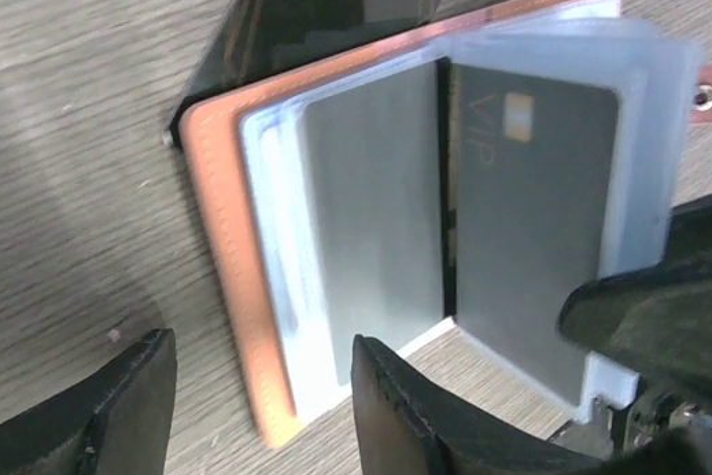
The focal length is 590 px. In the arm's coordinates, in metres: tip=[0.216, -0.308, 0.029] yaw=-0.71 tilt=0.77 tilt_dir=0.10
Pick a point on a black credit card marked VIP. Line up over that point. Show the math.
Black credit card marked VIP: at (527, 203)
Where the gripper would land: (240, 334)
Gap right in the picture ≈ 0.065 m
Gap up in the picture ≈ 0.033 m
Picture right, in the arm's axes = (cos(yaw), sin(yaw)) = (cos(-0.71), sin(-0.71)) = (0.758, -0.652)
Picture up, in the arm's axes = (-sin(yaw), cos(yaw)) = (0.652, 0.758)
Move = gap right · picture right + gap up · picture up = 0.065 · (0.758, -0.652) + 0.033 · (0.652, 0.758) = (0.071, -0.017) m
Goal = tip + move = (0.216, -0.308) + (0.071, -0.017) = (0.287, -0.325) m
Distance to move = √(0.071² + (-0.017)²) = 0.073 m
Lined up already (within 0.02 m)? 0.073 ≥ 0.02, so no
